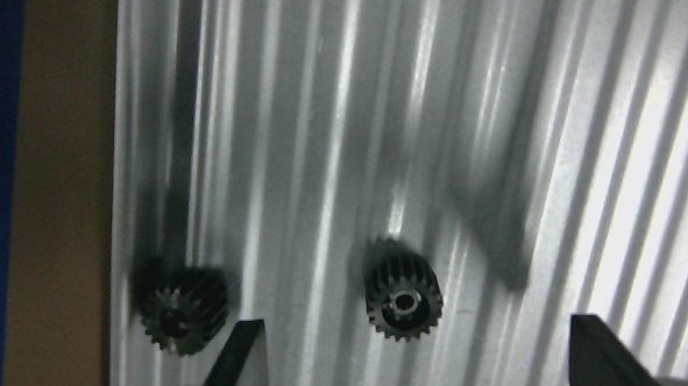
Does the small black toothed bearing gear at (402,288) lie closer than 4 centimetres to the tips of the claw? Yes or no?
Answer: Yes.
